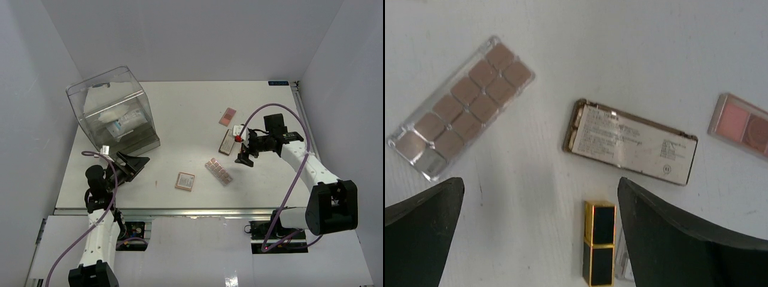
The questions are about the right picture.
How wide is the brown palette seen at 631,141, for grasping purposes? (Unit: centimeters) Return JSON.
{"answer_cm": 5.1}

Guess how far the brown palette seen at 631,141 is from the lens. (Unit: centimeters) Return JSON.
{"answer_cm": 26.3}

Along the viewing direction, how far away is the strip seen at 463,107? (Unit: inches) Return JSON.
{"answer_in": 9.3}

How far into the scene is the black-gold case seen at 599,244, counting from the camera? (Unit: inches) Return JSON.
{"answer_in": 9.7}

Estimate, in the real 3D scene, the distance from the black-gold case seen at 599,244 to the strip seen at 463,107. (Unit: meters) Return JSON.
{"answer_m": 0.167}

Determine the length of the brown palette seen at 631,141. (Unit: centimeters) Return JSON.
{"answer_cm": 13.0}

